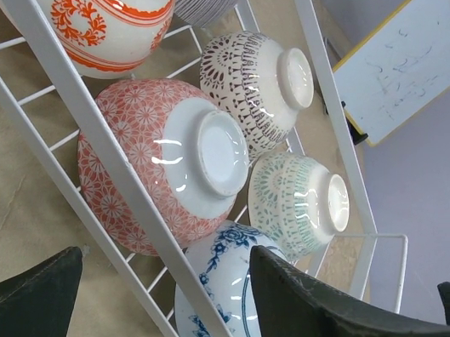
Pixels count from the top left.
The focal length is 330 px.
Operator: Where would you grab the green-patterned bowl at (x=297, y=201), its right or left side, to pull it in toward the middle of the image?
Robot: left
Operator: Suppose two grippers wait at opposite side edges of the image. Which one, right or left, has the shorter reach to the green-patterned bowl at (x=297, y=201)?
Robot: right
